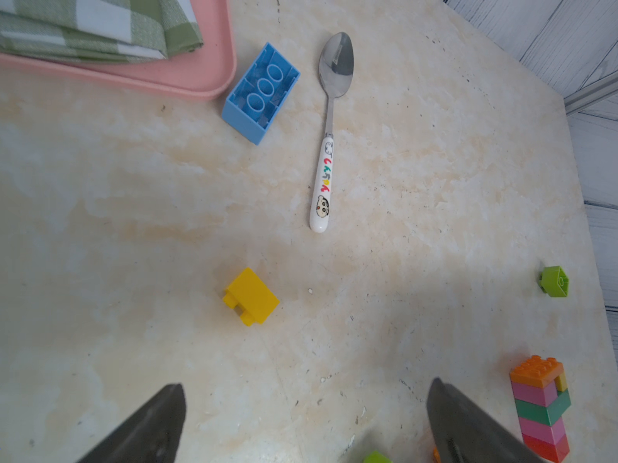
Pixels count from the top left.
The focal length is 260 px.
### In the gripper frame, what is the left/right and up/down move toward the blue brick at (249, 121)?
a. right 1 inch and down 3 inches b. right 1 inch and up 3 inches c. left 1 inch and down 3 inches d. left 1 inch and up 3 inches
d

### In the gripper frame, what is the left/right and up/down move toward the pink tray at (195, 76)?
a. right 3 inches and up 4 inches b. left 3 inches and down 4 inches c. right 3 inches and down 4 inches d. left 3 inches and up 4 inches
d

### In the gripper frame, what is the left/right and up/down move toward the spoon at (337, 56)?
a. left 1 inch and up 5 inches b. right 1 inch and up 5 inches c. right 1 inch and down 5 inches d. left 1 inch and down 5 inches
b

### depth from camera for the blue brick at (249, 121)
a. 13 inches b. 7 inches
b

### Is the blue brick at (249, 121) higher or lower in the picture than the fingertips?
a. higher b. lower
a

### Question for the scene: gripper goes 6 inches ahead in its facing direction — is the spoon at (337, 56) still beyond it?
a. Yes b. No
a

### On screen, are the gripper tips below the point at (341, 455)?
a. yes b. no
b

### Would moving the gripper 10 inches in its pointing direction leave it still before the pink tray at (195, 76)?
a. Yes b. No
b

